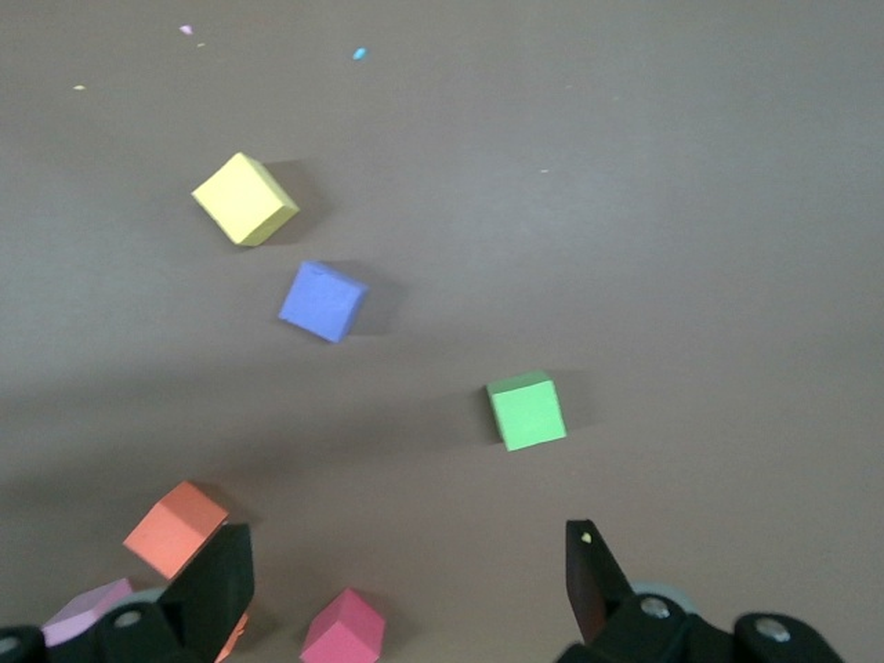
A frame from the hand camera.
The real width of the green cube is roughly 65mm.
